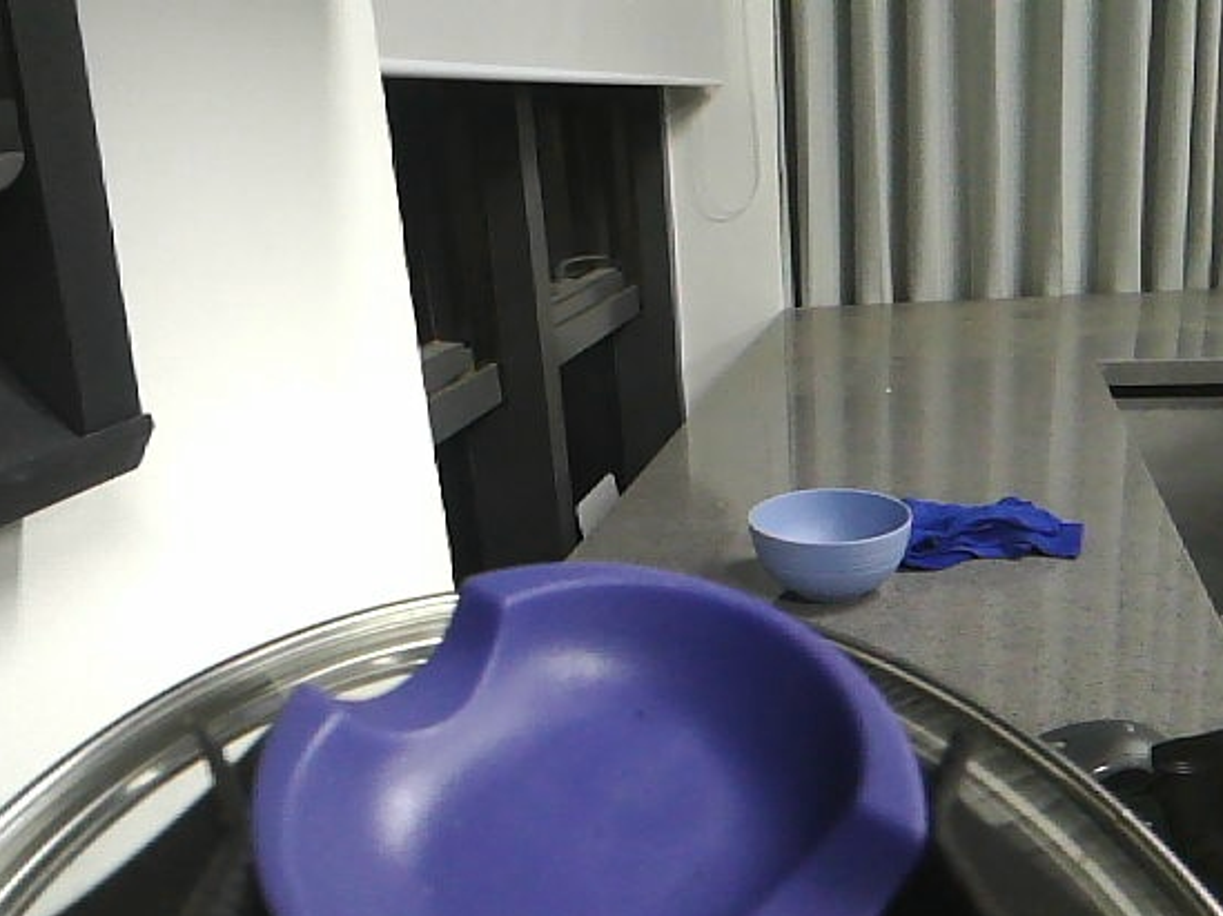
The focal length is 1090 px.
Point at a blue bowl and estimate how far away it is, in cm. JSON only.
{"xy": [829, 542], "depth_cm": 103.0}
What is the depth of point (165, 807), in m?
0.09
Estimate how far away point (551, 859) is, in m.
0.10
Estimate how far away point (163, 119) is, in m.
0.56
